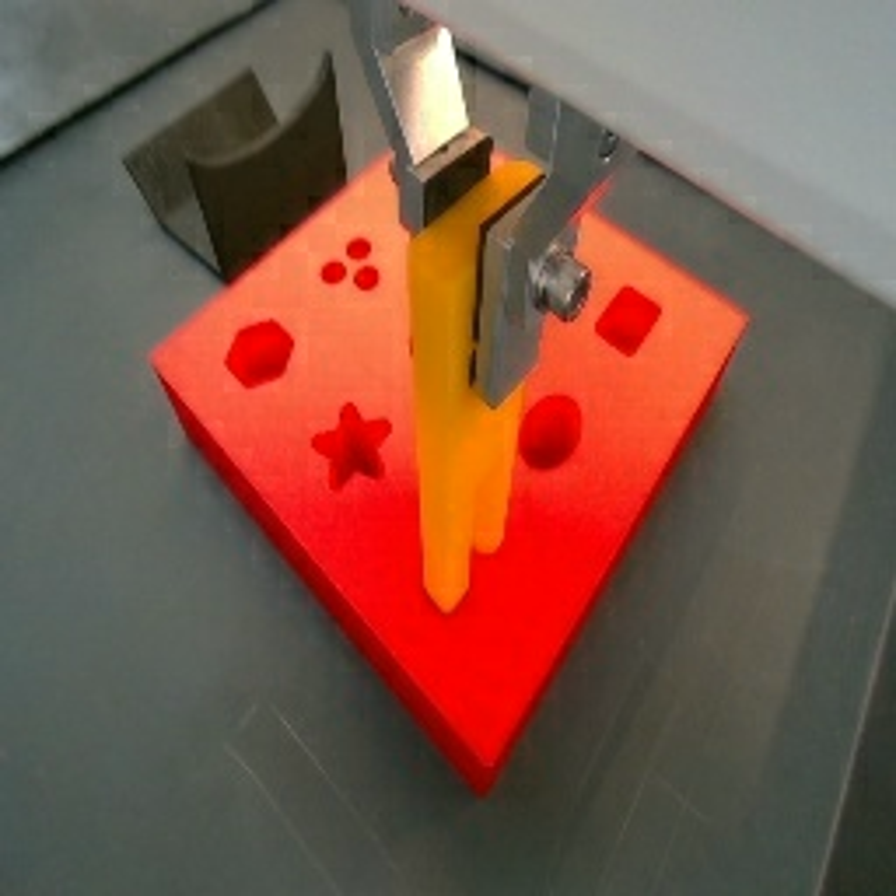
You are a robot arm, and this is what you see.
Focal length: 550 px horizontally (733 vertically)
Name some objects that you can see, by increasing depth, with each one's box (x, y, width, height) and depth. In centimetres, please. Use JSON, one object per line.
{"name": "red shape sorter block", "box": [154, 161, 592, 633], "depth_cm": 27.6}
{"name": "dark gray curved holder", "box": [126, 56, 220, 224], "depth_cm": 34.4}

